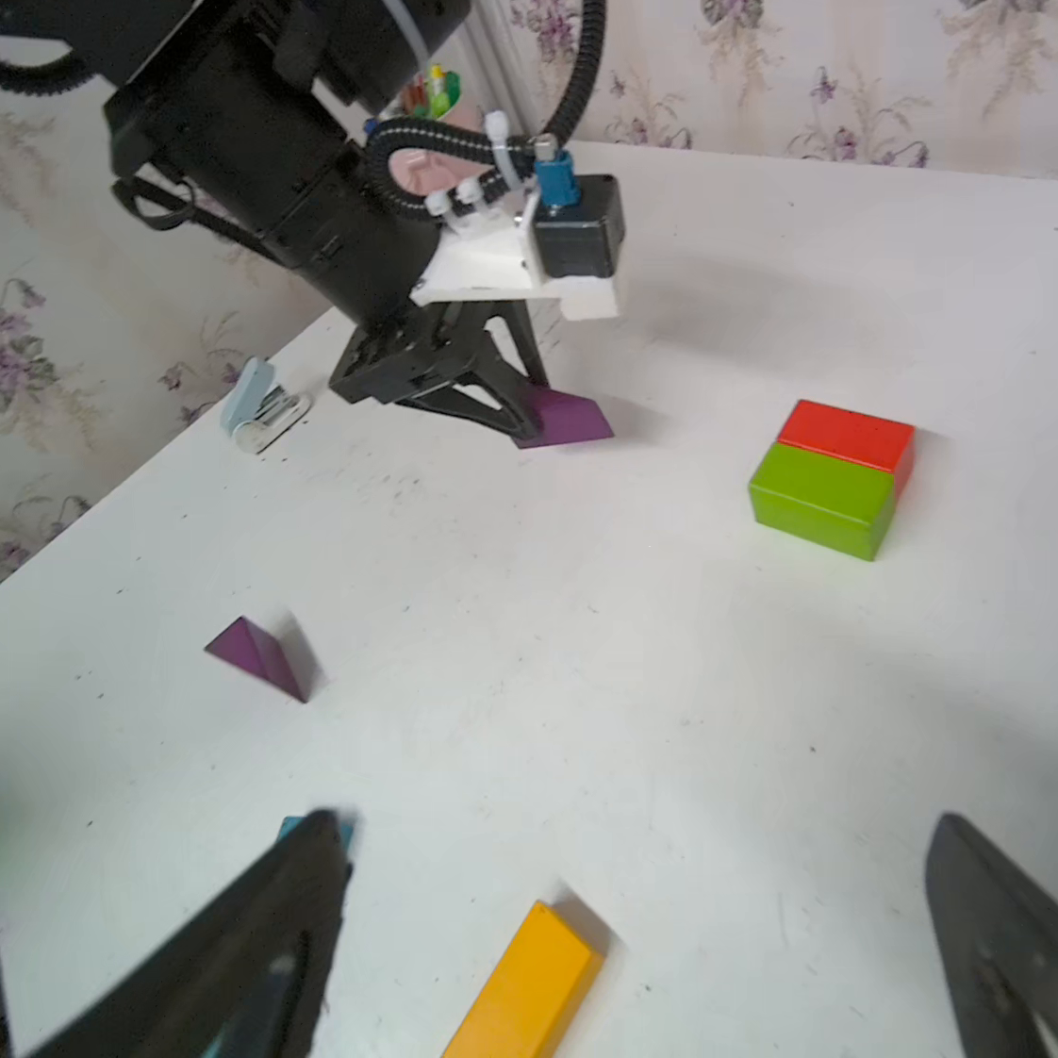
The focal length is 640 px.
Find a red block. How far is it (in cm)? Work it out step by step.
Position in the image: (861, 438)
Endpoints: (793, 411), (912, 464)
Apparent span = √((912 - 793)² + (464 - 411)²) = 130 px
Actual span ≈ 6.1 cm
Distance from the camera = focal length · actual span / apparent span = 640 · 6.1 / 130 = 30.0 cm
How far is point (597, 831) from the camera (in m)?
0.264
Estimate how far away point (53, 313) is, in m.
0.546
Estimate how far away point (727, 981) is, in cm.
22.1
